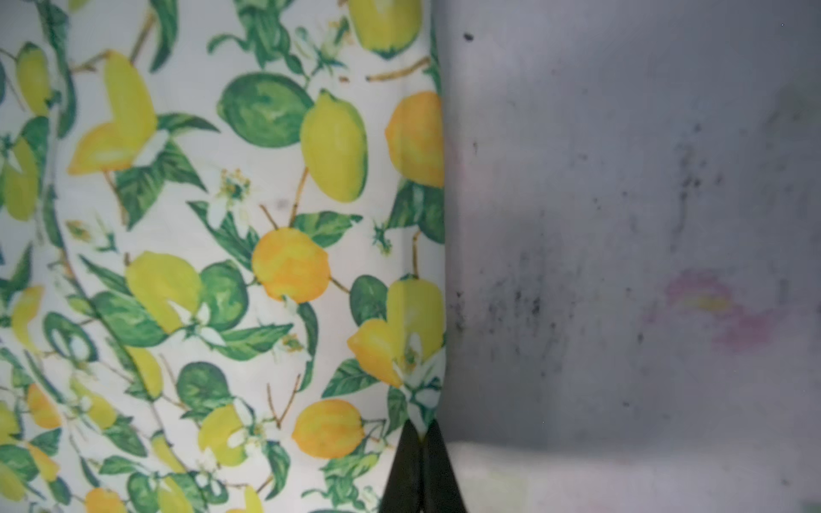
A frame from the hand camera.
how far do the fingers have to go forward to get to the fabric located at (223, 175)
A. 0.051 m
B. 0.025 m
B. 0.025 m
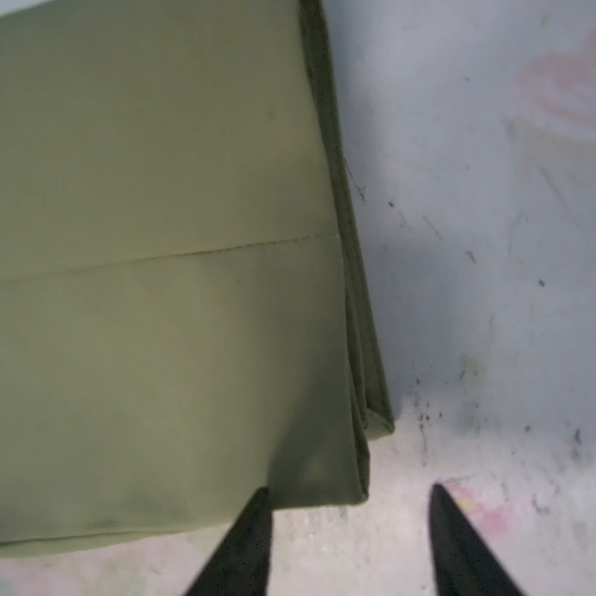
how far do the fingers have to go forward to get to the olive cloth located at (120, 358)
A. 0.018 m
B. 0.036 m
B. 0.036 m
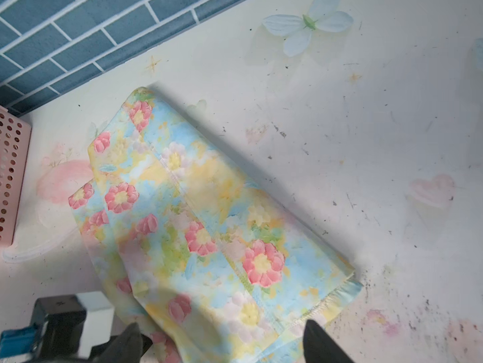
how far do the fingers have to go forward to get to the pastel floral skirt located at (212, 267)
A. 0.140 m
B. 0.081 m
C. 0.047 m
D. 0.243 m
A. 0.140 m
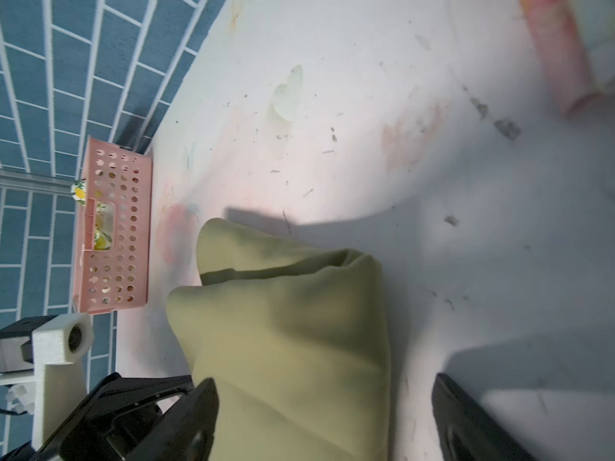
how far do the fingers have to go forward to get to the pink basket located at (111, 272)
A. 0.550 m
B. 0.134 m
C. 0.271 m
C. 0.271 m
